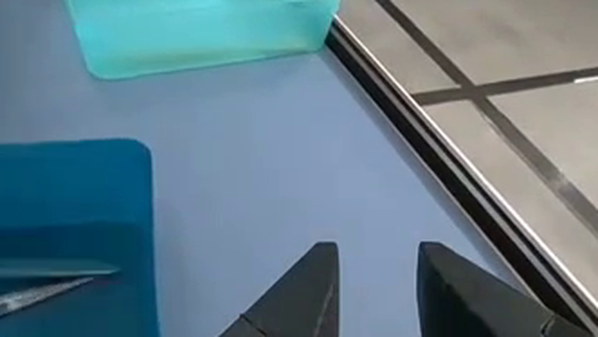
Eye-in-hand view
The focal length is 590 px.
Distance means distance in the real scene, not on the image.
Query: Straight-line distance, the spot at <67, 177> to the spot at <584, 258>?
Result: 1.58 metres
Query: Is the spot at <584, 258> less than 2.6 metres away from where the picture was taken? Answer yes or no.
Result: yes
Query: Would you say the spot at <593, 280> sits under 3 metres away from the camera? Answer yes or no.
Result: yes
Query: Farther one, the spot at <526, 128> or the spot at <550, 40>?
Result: the spot at <550, 40>
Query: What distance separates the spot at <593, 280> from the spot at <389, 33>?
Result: 1.27 metres
